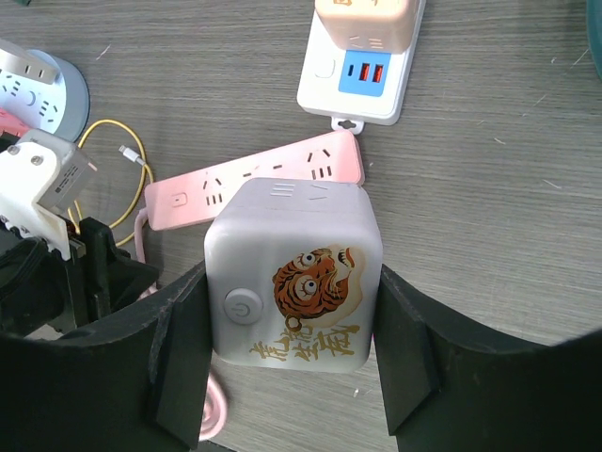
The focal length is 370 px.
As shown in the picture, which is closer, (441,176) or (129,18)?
(441,176)

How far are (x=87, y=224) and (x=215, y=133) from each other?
0.143m

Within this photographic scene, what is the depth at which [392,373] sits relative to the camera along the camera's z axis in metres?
0.111

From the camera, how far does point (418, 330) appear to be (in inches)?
3.42

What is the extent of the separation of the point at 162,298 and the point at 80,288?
198mm

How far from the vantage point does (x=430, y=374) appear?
79 millimetres

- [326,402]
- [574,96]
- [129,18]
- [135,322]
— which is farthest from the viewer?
[129,18]

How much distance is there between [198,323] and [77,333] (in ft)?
0.141

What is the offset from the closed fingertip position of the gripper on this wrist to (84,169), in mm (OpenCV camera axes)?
(-139, -55, 88)

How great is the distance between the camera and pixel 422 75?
0.285m

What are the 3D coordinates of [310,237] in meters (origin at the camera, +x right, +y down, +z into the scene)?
(0.003, 0.004, 0.113)

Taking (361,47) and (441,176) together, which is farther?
(441,176)

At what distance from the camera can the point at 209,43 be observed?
1.126 ft

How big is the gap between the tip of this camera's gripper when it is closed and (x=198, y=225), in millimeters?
229

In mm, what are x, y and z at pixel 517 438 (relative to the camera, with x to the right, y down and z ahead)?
(32, 31, 54)

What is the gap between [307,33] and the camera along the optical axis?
313mm

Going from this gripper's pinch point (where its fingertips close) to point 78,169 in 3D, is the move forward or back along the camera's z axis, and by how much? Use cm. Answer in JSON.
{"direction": "forward", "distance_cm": 8.3}

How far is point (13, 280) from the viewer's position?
0.227 metres

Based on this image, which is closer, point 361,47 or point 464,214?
point 361,47

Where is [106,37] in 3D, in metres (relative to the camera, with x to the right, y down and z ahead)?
(-0.205, -0.197, 0.382)

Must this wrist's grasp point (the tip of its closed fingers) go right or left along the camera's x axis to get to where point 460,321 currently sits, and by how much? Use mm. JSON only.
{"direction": "right", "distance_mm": 40}

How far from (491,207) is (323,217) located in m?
0.205

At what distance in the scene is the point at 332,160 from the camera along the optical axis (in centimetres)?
28.1

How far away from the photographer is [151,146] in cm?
37.0

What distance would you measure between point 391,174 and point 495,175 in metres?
0.076

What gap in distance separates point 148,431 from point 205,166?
295mm

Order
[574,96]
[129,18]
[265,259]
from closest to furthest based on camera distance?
1. [265,259]
2. [574,96]
3. [129,18]
